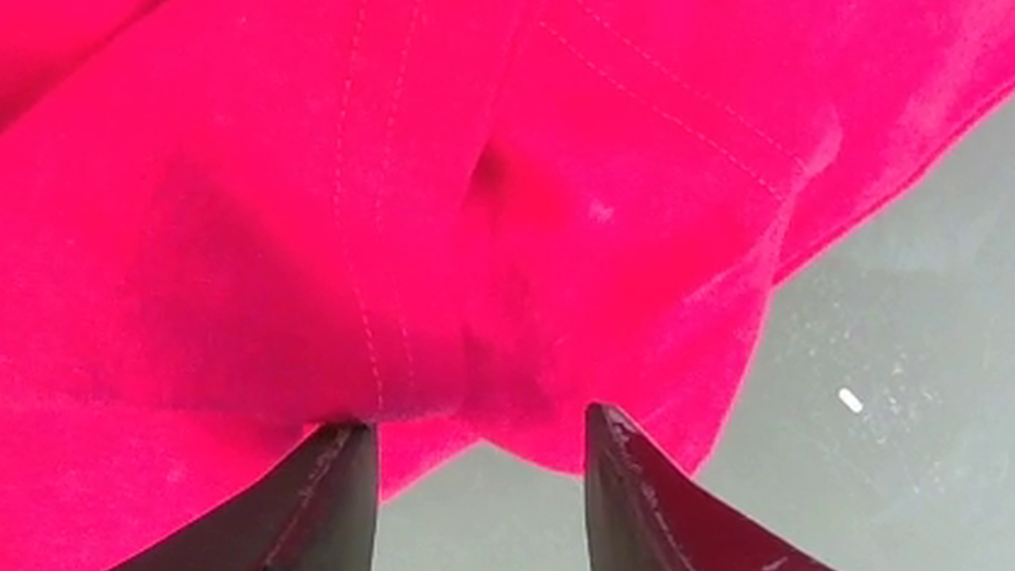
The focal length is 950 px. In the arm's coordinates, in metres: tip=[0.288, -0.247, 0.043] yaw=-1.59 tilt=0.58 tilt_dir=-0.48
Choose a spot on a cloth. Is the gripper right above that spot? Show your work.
Cloth: at (176, 98)
Spot straight below the gripper: (462, 404)
Error right in the picture ≈ -0.040 m
Error up in the picture ≈ 0.052 m
Picture right, in the arm's axes = (cos(yaw), sin(yaw)) = (cos(-1.59), sin(-1.59)) = (-0.019, -1.000)
Picture up, in the arm's axes = (-sin(yaw), cos(yaw)) = (1.000, -0.019)
Move = error right × picture right + error up × picture up = -0.040 × (-0.019, -1.000) + 0.052 × (1.000, -0.019) = (0.053, 0.039) m
New position = tip + move = (0.288, -0.247) + (0.053, 0.039) = (0.341, -0.208) m
Length of the move = √(0.053² + 0.039²) = 0.066 m
Lined up (within 0.02 m)? 0.066 ≥ 0.02, so no
